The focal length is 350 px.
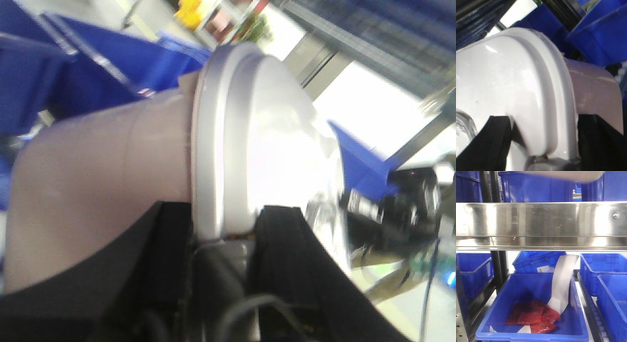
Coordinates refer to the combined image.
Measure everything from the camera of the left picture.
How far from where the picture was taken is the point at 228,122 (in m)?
0.117

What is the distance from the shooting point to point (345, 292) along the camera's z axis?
7.8 centimetres

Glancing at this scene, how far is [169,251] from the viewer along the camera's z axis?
94 mm

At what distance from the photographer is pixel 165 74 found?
1.021 m

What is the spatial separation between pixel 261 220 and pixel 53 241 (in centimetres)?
10.5

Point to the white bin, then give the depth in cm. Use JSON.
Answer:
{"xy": [108, 178], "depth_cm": 14.7}

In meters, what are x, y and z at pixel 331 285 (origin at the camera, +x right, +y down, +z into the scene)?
(0.025, 0.030, 0.080)

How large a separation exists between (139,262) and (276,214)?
46mm

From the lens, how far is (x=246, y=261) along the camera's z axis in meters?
0.106

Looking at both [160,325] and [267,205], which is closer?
[160,325]

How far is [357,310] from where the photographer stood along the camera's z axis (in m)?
0.072

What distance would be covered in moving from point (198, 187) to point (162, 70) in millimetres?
947

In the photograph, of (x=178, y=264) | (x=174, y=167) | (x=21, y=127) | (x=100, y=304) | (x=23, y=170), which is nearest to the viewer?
(x=100, y=304)

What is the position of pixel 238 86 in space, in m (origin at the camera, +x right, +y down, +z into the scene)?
(0.007, -0.025, 0.126)

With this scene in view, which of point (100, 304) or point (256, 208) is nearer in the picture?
point (100, 304)

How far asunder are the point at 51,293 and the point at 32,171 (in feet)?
0.403

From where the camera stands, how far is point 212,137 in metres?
0.115

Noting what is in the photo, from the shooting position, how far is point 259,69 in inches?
5.31
